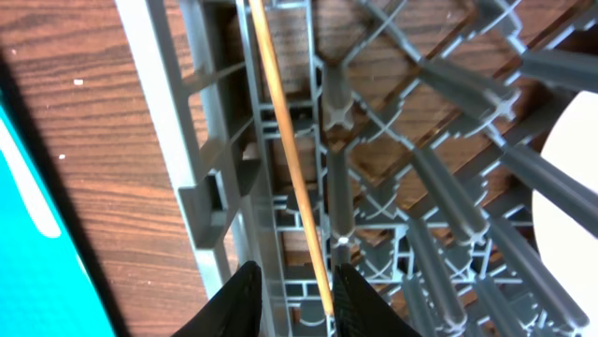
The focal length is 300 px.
Prompt: Moving forward 7 centimetres along where it's aimed, does the hand stay short of the grey dish rack near 200,202? True or false?
Response: False.

Prompt: what correction lines the end effector up with the grey dish rack near 200,202? horizontal and vertical
No need to be exact. Don't use digits.
Response: Left four centimetres; up zero centimetres.

